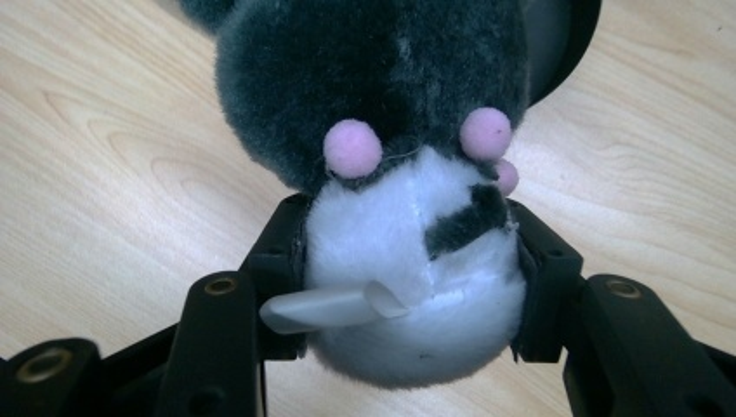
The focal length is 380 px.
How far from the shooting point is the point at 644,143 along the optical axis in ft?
0.730

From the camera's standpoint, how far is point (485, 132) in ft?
0.251

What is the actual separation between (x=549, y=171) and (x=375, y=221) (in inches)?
7.09

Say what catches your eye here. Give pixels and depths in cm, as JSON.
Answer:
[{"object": "plush toy", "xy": [391, 174], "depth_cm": 7.8}]

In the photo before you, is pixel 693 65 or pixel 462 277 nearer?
pixel 462 277

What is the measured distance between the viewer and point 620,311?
6.4cm

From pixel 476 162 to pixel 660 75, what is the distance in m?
0.220

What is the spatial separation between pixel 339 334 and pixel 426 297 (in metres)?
0.020

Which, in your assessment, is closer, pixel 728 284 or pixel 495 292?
pixel 495 292

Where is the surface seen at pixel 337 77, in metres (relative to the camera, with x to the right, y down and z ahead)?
(-0.006, -0.026, 0.074)

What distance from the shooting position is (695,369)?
0.052 m

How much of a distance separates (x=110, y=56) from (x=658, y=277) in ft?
1.150

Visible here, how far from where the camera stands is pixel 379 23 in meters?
0.072

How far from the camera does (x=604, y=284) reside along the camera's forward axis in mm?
73

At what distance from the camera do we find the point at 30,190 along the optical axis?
0.725ft

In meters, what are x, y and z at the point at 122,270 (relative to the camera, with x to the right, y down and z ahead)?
(-0.141, 0.035, 0.217)

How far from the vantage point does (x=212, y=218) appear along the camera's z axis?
0.219 m
